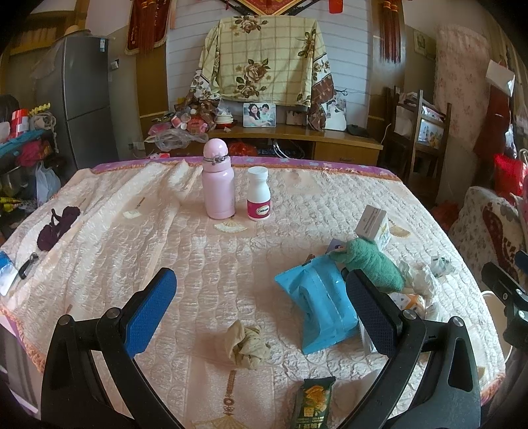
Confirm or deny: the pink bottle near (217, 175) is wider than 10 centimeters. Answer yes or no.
no

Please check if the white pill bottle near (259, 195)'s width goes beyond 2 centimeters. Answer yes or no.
yes

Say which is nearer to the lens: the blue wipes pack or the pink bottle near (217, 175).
the blue wipes pack

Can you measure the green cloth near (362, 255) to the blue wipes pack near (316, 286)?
about 7.2 centimeters

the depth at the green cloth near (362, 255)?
about 23.9 centimeters

